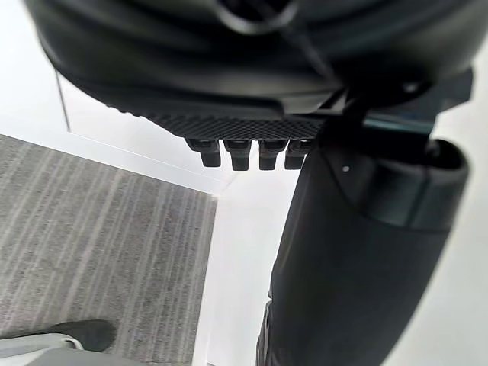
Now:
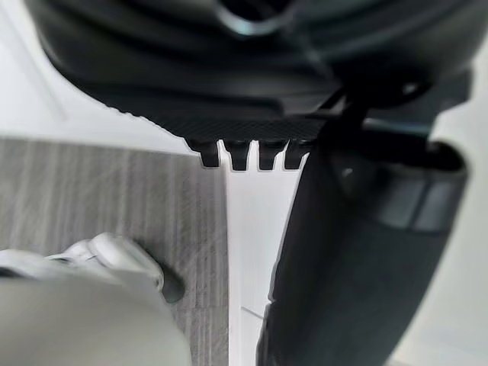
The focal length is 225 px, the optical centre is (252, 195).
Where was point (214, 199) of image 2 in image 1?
[199, 235]
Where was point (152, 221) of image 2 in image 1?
[127, 248]
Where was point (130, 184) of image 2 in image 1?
[115, 205]
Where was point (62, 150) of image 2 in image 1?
[55, 159]
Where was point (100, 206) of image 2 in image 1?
[75, 222]
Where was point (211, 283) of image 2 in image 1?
[176, 331]
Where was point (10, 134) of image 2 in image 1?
[7, 134]
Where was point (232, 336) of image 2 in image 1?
out of view
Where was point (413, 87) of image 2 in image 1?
on the gripper
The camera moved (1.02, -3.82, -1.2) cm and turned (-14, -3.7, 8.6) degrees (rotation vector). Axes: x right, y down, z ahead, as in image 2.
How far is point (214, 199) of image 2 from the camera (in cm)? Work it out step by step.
Same point in image 1: (199, 235)
Lens distortion: small
Without the rotation = (199, 235) rotated by (14, 3.7, -8.6) degrees = (217, 186)
Parallax in y = 186 − 199 = -13 px
Pixels from centre = 186 − 195 = -9 px
Depth = (focal length × move down − pixels from centre × move ahead) / parallax = (225 × (-3.82) − (-9) × (-1.2)) / (-13) = (-859.5 − 10.8) / (-13) = -870.3 / (-13) = 66.9 cm
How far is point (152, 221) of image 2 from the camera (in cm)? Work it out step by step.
Same point in image 1: (127, 248)
Lens distortion: small
Without the rotation = (127, 248) rotated by (14, 3.7, -8.6) degrees = (154, 207)
Parallax in y = 207 − 221 = -14 px
Pixels from centre = 207 − 195 = 12 px
Depth = (focal length × move down − pixels from centre × move ahead) / parallax = (225 × (-3.82) − 12 × (-1.2)) / (-14) = (-859.5 − (-14.4)) / (-14) = -845.1 / (-14) = 60.4 cm
